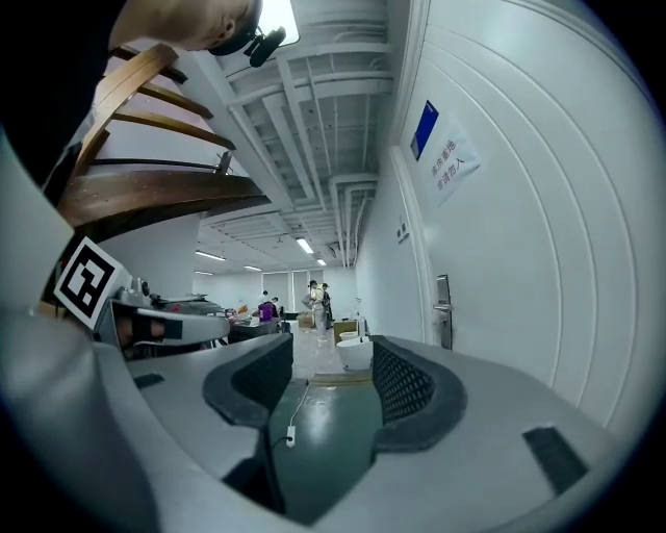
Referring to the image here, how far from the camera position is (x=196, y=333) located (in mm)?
123

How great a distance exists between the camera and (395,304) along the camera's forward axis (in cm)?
128.9

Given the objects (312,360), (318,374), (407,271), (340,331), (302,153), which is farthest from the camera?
(340,331)

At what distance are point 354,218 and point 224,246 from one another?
9.815 feet

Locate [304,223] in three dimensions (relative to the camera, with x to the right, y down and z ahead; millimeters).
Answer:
(-544, -722, 2851)

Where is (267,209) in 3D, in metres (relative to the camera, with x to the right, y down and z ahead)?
(-0.941, -0.750, 2.099)

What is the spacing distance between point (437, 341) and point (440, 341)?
3.0 cm

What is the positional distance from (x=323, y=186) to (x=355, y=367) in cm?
280.3

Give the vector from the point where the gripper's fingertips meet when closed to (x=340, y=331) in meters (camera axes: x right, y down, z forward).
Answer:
(0.170, 1.536, 3.310)

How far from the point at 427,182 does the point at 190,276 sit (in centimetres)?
299.8

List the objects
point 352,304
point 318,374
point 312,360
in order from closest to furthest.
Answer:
point 318,374
point 312,360
point 352,304

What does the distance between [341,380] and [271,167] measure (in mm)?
2710

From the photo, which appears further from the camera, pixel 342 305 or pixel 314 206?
pixel 342 305

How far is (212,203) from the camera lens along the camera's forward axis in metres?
1.802

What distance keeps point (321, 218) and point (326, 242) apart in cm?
91.3

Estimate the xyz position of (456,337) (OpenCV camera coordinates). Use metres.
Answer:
(0.472, 0.292, 0.480)

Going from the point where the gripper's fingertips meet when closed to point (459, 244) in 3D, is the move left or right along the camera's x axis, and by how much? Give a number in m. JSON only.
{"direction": "right", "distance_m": 0.454}

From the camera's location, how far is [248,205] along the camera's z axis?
6.471 feet

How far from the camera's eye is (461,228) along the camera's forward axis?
0.451 metres

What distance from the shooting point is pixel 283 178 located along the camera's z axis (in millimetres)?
1773

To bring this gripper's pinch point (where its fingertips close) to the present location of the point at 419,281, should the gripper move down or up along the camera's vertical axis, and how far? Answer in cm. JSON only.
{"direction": "down", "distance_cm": 5.1}

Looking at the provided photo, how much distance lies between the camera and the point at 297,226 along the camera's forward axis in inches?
118.18

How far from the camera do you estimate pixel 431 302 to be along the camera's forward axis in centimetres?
68.9

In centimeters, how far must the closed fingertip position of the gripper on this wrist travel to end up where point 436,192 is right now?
72.7

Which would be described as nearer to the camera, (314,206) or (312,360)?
(314,206)

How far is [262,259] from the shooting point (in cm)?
405.3
